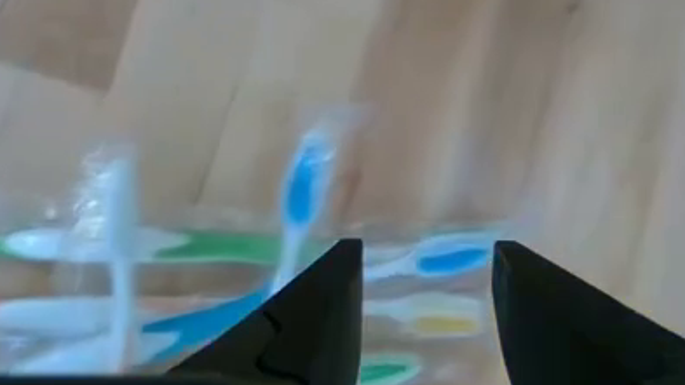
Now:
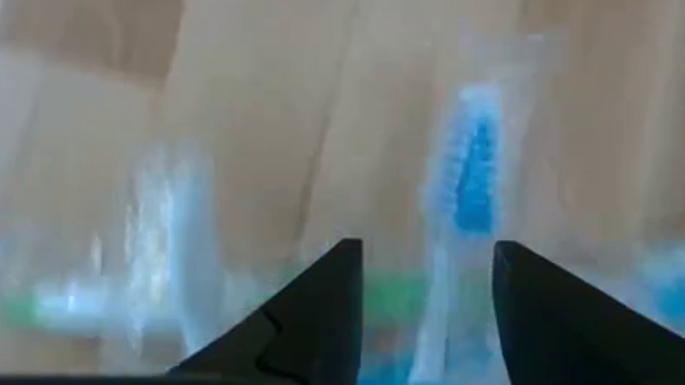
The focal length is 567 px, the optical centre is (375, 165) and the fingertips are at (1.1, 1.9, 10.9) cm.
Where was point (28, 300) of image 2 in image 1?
out of view
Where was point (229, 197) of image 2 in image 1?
[148, 177]
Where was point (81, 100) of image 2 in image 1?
[44, 101]
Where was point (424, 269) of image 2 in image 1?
[278, 235]
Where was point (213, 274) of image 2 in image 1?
[135, 229]
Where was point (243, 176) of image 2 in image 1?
[159, 163]
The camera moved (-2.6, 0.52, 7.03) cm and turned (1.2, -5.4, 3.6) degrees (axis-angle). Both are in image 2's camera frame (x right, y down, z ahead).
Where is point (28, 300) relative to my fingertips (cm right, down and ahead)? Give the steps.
Match in image 1: out of view, so can't triangulate
Depth by eye ≈ 14.1 cm
Right of the camera = (x - centre x) * depth / focal length = (28 - 375) * 14.1 / 567 = -8.6 cm
Down from the camera = (y - centre y) * depth / focal length = (300 - 165) * 14.1 / 567 = 3.4 cm
Offset = (right, down, depth) - fingertips = (-8.6, 3.4, 14.1) - (1.1, 1.9, 10.9) = (-9.7, 1.5, 3.2) cm
If I closed now, would that point be between the fingertips? no
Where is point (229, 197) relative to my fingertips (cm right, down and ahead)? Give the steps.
Match in image 1: (148, 177)
Lens distortion: small
With the camera's turn undone = (148, 177) rotated by (-1.2, 5.4, -3.6) degrees = (209, 200)
Parallax in x = 209 - 229 = -20 px
Pixels from centre = 209 - 375 = -166 px
Depth = (focal length * move right - pixels from centre * move ahead) / parallax = (567 * (-2.6) - (-166) * 7.03) / (-20) = (-1474.2 - (-1166.98)) / (-20) = -307.22 / (-20) = 15.4 cm
Right of the camera = (x - centre x) * depth / focal length = (229 - 375) * 15.4 / 567 = -4.0 cm
Down from the camera = (y - centre y) * depth / focal length = (197 - 165) * 15.4 / 567 = 0.9 cm
Offset = (right, down, depth) - fingertips = (-4.0, 0.9, 15.4) - (1.1, 1.9, 10.9) = (-5.1, -1.0, 4.5) cm
If I closed now, would that point be between the fingertips? no
